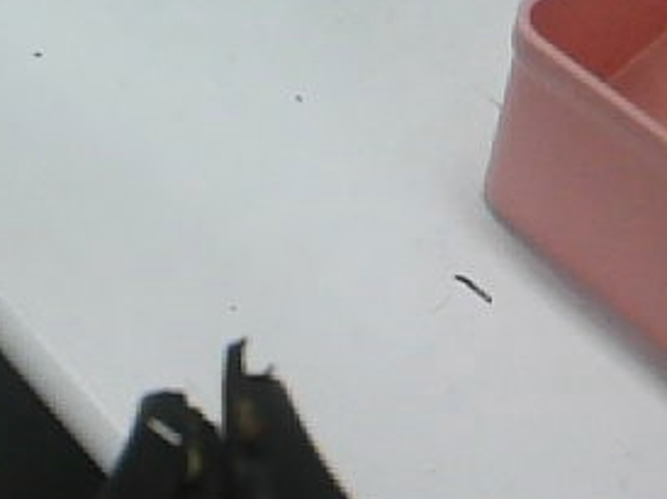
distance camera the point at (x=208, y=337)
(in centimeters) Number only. 42
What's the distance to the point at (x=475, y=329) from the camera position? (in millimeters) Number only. 433
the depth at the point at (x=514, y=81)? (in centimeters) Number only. 39
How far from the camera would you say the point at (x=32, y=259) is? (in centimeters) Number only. 42
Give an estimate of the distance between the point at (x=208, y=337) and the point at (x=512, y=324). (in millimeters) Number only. 107
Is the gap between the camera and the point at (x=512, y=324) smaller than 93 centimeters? Yes.
